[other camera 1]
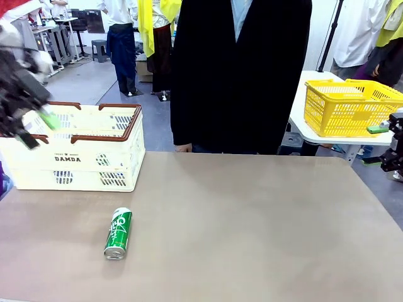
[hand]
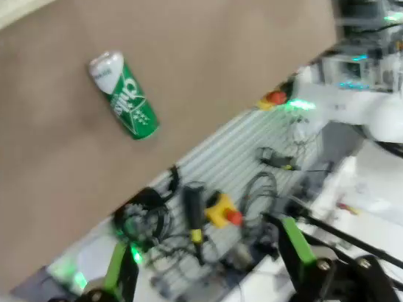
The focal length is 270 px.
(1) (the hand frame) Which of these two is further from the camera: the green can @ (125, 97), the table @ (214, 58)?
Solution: Probably the table.
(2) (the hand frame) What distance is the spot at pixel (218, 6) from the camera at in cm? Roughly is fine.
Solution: That's 49 cm.
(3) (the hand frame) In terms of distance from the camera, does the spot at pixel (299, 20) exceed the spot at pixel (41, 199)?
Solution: yes
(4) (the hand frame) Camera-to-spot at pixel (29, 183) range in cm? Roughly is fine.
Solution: It's roughly 33 cm from the lens.
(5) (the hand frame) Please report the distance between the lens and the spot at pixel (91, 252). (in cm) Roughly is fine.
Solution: The camera is 55 cm from the spot at pixel (91, 252).
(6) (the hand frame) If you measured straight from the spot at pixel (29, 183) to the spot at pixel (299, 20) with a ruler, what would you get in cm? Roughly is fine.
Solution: Close to 81 cm.
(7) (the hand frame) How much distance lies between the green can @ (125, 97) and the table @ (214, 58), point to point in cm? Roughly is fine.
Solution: Estimated: 24 cm.
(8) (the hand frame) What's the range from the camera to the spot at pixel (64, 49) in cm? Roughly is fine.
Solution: Looks like 32 cm.
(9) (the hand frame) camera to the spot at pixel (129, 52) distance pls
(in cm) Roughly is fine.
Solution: Roughly 39 cm.
